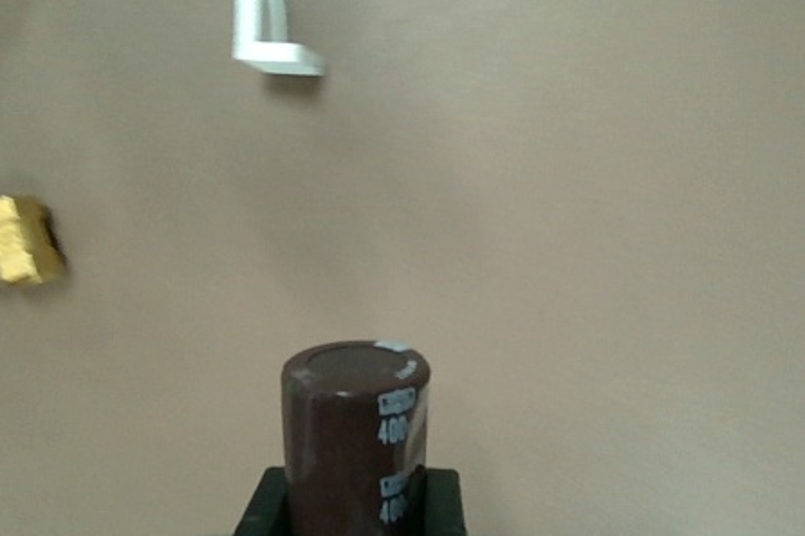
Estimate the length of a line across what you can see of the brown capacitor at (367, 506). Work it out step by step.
True size ≈ 2.6 cm
Edges: (289, 506), (423, 506)
Apparent size = 423 - 289 = 134 px
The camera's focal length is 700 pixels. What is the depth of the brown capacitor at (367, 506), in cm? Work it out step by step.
Depth = focal length · true size / apparent size = 700 · 2.6 / 134 = 13.6 cm
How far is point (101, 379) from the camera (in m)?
0.307
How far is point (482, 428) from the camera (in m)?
0.282
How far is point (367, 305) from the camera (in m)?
0.288
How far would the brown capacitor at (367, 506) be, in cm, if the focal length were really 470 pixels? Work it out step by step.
Depth = focal length · true size / apparent size = 470 · 2.6 / 134 = 9.1 cm
